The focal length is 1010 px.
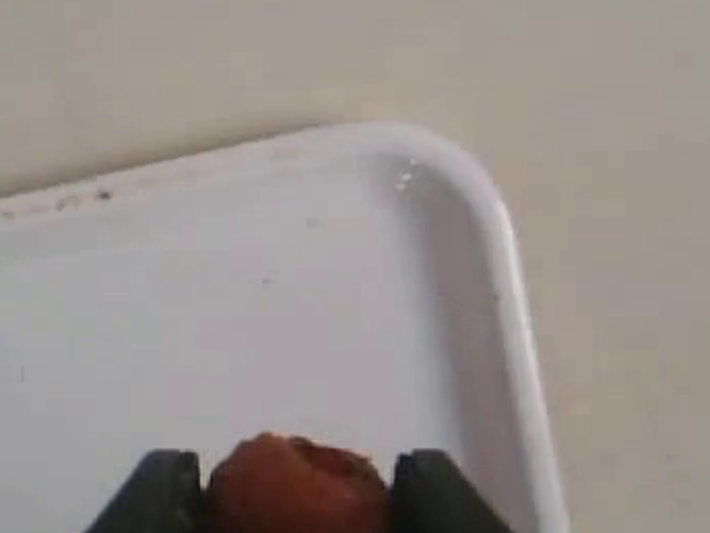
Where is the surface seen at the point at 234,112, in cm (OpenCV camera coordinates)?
(-2.7, -3.4, 22.5)

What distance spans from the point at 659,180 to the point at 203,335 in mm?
108

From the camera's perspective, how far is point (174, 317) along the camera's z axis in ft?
0.760

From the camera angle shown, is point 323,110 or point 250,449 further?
point 323,110

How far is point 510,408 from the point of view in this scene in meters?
0.231

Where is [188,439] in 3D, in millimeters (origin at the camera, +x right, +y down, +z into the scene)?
(-39, 40, 237)

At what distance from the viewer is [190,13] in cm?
22.1

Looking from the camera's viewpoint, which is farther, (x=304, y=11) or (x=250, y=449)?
(x=304, y=11)

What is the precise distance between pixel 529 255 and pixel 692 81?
0.166 ft

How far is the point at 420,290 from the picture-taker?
231 millimetres

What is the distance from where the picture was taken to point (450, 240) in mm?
226

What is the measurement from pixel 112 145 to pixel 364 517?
0.141 metres

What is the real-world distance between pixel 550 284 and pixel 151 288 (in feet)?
0.296

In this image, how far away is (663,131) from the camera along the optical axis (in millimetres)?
227

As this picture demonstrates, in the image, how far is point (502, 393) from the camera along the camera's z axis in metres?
0.231

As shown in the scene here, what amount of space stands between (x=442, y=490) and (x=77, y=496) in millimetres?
156

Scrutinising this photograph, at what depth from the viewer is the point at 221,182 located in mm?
221

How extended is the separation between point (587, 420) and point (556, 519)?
2.3 cm

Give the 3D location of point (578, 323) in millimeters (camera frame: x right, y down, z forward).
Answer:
(50, 13, 235)

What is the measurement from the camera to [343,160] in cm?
22.3
